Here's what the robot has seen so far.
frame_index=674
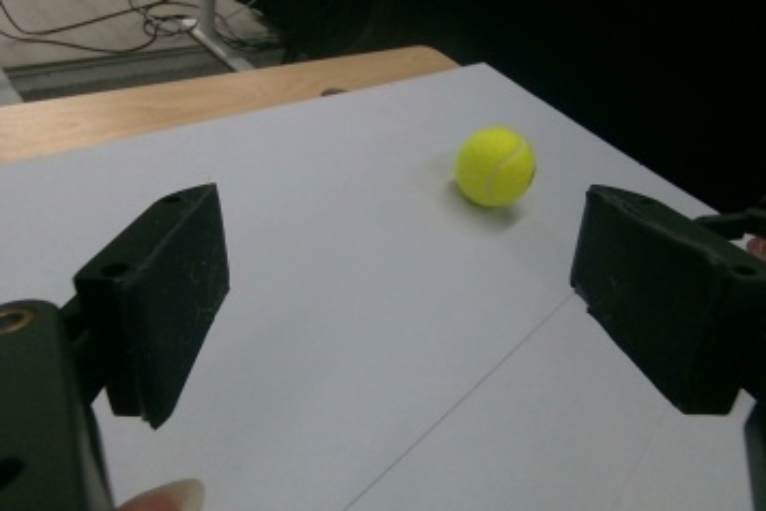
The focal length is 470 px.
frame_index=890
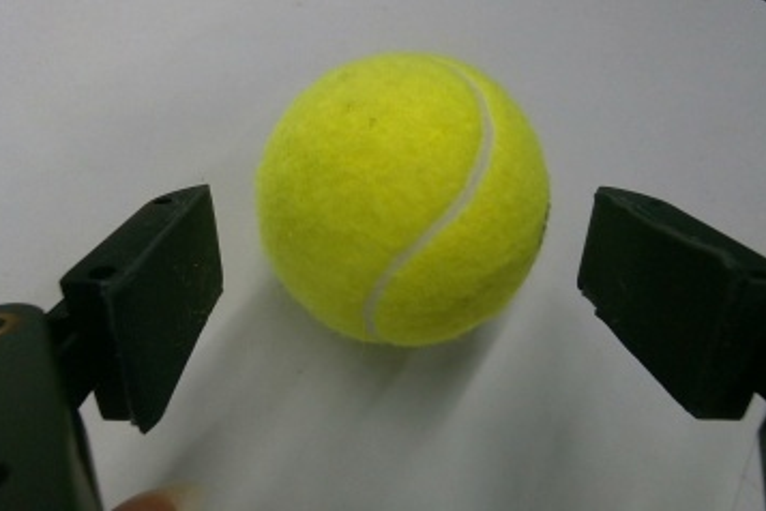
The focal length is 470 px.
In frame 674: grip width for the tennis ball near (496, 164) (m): 0.065
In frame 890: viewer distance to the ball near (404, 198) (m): 0.079
